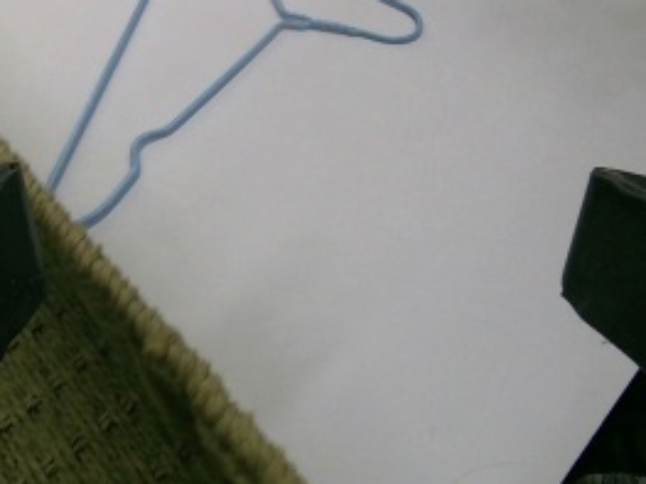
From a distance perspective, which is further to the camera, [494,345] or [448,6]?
[448,6]

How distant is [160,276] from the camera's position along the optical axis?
241 mm

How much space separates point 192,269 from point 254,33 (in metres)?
0.192

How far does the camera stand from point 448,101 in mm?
345

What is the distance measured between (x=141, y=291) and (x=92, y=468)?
0.076 m

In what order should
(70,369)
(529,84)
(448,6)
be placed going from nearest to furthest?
(70,369)
(529,84)
(448,6)

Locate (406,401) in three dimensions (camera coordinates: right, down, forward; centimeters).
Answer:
(3.4, 6.6, 22.6)

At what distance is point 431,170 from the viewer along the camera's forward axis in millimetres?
307

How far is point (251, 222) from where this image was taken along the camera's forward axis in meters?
0.267

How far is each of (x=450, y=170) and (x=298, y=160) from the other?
87 millimetres

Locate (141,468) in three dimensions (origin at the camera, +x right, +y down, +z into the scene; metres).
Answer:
(-0.067, 0.083, 0.192)

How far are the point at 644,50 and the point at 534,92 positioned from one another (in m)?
0.115

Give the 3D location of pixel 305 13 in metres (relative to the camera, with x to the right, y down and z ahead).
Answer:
(-0.013, -0.164, 0.380)

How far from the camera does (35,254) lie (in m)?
0.081

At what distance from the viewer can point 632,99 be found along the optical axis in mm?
373

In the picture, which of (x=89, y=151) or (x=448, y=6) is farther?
(x=448, y=6)

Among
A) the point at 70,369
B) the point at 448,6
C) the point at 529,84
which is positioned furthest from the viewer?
the point at 448,6

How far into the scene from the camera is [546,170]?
321 mm

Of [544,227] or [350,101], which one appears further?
[350,101]

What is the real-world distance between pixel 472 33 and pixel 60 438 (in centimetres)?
36.5

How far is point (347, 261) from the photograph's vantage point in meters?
0.263

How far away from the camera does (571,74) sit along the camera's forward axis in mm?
380

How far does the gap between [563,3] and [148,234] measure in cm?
37.6
